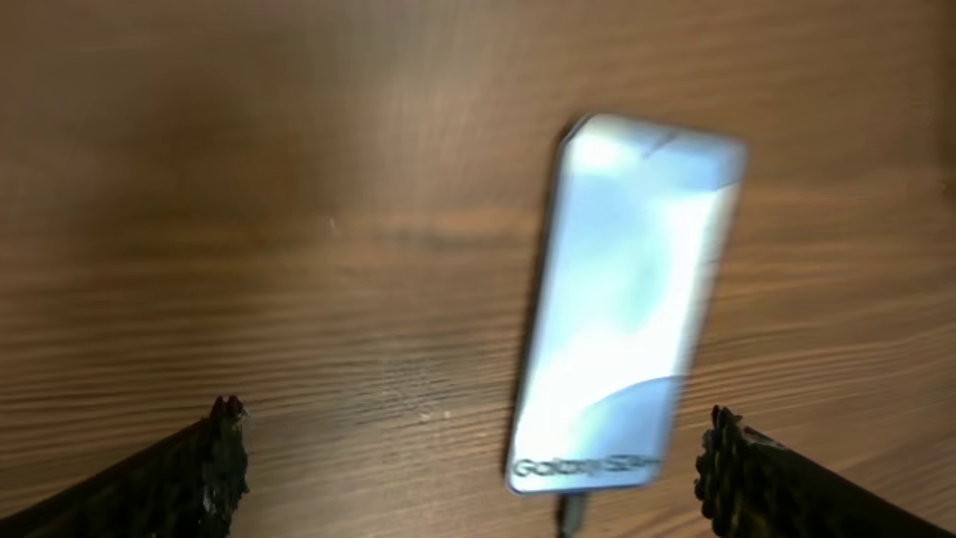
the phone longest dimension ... 161 millimetres
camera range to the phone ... 191 millimetres
